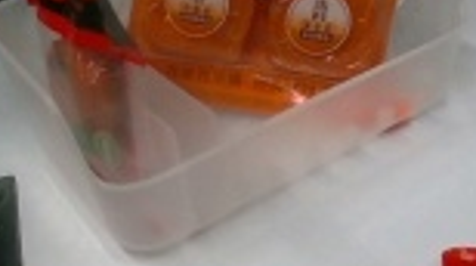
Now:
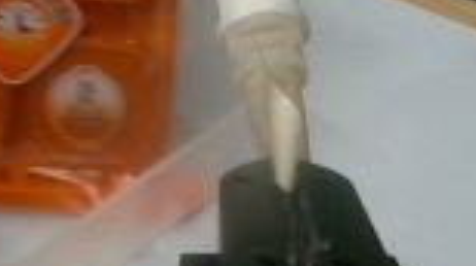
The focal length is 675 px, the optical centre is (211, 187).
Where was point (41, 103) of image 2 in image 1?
[281, 16]
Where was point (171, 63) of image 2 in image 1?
out of view
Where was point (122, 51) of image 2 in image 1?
out of view
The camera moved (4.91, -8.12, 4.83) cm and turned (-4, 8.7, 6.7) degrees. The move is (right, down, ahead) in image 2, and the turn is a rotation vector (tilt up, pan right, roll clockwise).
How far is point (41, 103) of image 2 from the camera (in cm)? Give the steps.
Match in image 1: (281, 16)
Lens distortion: small
Corrected for the turn = (281, 16) rotated by (4, -8.7, -6.7) degrees = (155, -36)
Parallax in y = -36 - 103 = -139 px
Pixels from centre = -36 - 187 = -223 px
Depth = (focal length * move down - pixels from centre * move ahead) / parallax = (675 * (-8.12) - (-223) * 4.83) / (-139) = (-5481 - (-1077.09)) / (-139) = -4403.91 / (-139) = 31.7 cm
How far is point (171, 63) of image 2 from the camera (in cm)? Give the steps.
Match in image 1: out of view, so can't triangulate
Depth by eye ≈ 32.4 cm
